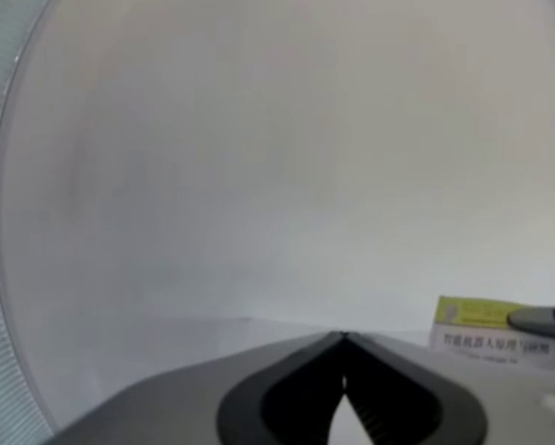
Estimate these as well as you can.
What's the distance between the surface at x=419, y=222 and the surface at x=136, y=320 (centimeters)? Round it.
It's about 88 centimeters.
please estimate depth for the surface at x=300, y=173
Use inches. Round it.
Roughly 21 inches.
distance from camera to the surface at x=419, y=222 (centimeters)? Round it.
That's 51 centimeters.
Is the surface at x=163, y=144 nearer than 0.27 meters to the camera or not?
no
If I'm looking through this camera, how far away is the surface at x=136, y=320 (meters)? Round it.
Close to 0.64 meters.
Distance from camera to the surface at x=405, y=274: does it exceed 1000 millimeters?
no
